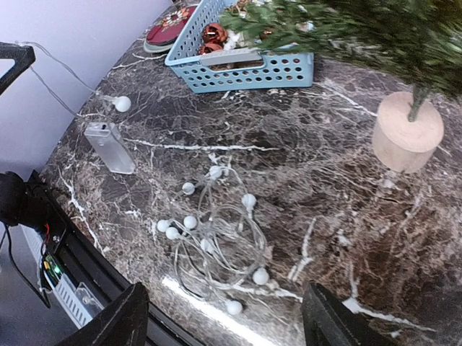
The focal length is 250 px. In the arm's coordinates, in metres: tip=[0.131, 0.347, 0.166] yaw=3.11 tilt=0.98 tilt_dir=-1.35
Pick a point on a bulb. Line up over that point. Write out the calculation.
Bulb: at (260, 277)
Where the gripper would land: (279, 294)
Gap right in the picture ≈ -0.020 m
Gap up in the picture ≈ 0.019 m
Picture right, in the arm's axes = (cos(yaw), sin(yaw)) = (cos(3.11), sin(3.11)) = (-1.000, 0.032)
Picture up, in the arm's axes = (-sin(yaw), cos(yaw)) = (-0.032, -1.000)
Move = gap right × picture right + gap up × picture up = -0.020 × (-1.000, 0.032) + 0.019 × (-0.032, -1.000) = (0.019, -0.020) m
New position = tip + move = (0.131, 0.347) + (0.019, -0.020) = (0.150, 0.327) m
Length of the move = √(0.019² + (-0.020)²) = 0.028 m
Lined up to begin with (within 0.02 m)? 0.028 ≥ 0.02, so no
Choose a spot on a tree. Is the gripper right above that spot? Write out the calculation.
Tree: at (408, 40)
Where the gripper would land: (279, 294)
Gap right in the picture ≈ 0.112 m
Gap up in the picture ≈ 0.110 m
Picture right, in the arm's axes = (cos(yaw), sin(yaw)) = (cos(3.11), sin(3.11)) = (-1.000, 0.032)
Picture up, in the arm's axes = (-sin(yaw), cos(yaw)) = (-0.032, -1.000)
Move = gap right × picture right + gap up × picture up = 0.112 × (-1.000, 0.032) + 0.110 × (-0.032, -1.000) = (-0.116, -0.106) m
New position = tip + move = (0.131, 0.347) + (-0.116, -0.106) = (0.015, 0.241) m
Length of the move = √((-0.116)² + (-0.106)²) = 0.157 m
Lined up (within 0.02 m)? 0.157 ≥ 0.02, so no
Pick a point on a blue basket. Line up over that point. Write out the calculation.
Blue basket: at (287, 70)
Where the gripper would land: (279, 294)
Gap right in the picture ≈ 0.044 m
Gap up in the picture ≈ 0.263 m
Picture right, in the arm's axes = (cos(yaw), sin(yaw)) = (cos(3.11), sin(3.11)) = (-1.000, 0.032)
Picture up, in the arm's axes = (-sin(yaw), cos(yaw)) = (-0.032, -1.000)
Move = gap right × picture right + gap up × picture up = 0.044 × (-1.000, 0.032) + 0.263 × (-0.032, -1.000) = (-0.052, -0.262) m
New position = tip + move = (0.131, 0.347) + (-0.052, -0.262) = (0.079, 0.085) m
Length of the move = √((-0.052)² + (-0.262)²) = 0.267 m
Lined up to begin with (within 0.02 m)? 0.267 ≥ 0.02, so no
